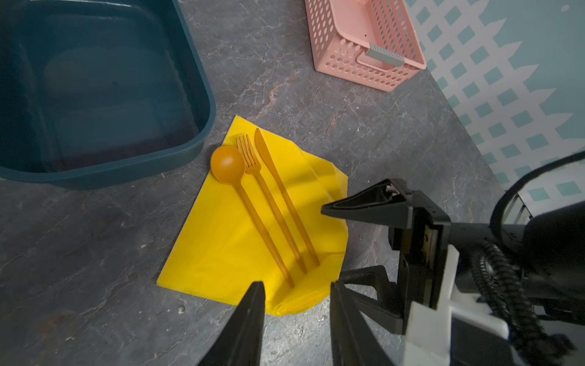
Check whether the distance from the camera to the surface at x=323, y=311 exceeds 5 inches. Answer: yes
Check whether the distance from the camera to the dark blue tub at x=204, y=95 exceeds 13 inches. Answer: no
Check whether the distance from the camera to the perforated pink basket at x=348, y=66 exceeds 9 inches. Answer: yes
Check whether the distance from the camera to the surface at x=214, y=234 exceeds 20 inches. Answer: no
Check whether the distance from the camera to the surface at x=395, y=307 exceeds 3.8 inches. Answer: yes
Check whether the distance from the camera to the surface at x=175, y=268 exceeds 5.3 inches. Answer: yes
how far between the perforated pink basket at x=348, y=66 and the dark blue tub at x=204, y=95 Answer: 10.6 inches
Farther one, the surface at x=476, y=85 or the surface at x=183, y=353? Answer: the surface at x=476, y=85
